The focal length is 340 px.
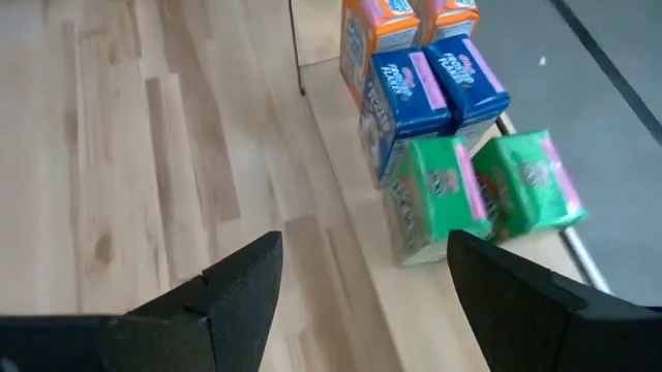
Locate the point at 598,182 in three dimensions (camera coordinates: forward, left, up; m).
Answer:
(1.372, -1.079, 0.023)

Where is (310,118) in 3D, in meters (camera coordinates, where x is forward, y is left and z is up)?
(0.441, 0.034, 0.091)

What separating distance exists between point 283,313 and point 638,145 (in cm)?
178.2

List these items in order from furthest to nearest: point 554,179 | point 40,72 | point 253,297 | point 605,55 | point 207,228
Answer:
point 605,55 > point 40,72 > point 207,228 > point 554,179 > point 253,297

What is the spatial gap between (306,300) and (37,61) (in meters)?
0.500

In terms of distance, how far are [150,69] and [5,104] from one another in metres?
0.186

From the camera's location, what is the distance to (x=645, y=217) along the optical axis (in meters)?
1.317

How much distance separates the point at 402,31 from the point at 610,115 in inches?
67.46

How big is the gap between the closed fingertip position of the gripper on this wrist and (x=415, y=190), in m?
0.136

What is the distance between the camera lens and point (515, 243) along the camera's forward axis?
0.248 meters

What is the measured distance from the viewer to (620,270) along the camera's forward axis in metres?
1.229

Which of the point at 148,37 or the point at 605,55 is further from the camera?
the point at 605,55

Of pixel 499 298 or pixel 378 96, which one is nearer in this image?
pixel 499 298

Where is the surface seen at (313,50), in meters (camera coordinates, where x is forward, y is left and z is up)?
(0.483, 0.033, 0.199)

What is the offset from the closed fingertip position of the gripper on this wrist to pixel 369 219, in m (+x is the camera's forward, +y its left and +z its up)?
(0.234, -0.023, -0.014)

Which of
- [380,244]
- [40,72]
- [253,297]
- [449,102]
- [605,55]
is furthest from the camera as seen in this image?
[605,55]

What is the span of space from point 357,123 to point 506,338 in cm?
32.8

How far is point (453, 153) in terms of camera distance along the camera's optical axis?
23.0cm

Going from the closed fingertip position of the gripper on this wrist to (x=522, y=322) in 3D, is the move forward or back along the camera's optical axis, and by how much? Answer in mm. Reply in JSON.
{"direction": "back", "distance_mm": 39}

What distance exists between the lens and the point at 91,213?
0.386 meters

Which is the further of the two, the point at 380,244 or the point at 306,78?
the point at 306,78

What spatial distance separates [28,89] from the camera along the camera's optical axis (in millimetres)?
448

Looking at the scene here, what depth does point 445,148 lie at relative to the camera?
0.232 meters

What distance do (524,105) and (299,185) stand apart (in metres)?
1.466

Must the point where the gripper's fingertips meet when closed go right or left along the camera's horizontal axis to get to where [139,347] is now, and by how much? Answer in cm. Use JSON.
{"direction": "left", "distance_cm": 3.5}

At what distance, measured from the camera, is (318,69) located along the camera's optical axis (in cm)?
41.3

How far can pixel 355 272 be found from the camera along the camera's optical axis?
369 millimetres
